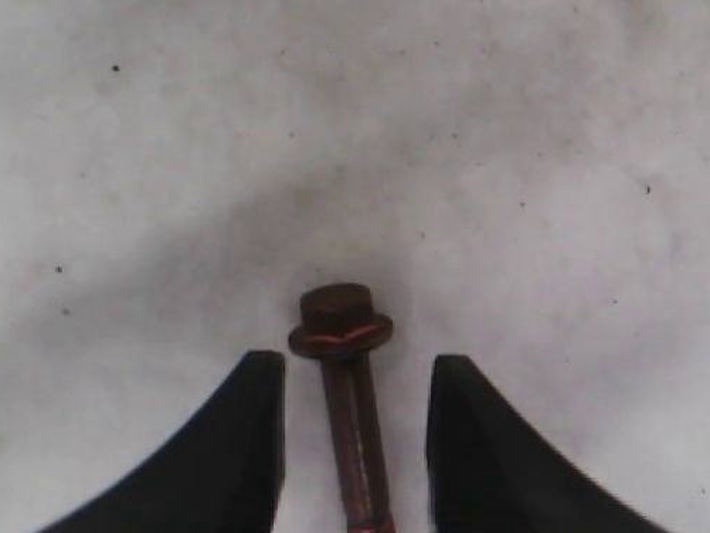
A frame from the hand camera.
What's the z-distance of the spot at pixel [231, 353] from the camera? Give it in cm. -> It's about 13.8 cm away.
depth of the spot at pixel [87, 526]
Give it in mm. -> Its depth is about 69 mm.
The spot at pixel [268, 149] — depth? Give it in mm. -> 133 mm or so.
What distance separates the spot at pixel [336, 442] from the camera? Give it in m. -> It's roughly 0.141 m from the lens.
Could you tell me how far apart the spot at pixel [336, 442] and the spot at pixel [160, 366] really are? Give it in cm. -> They're about 3.7 cm apart.
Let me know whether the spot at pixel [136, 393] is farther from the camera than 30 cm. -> No
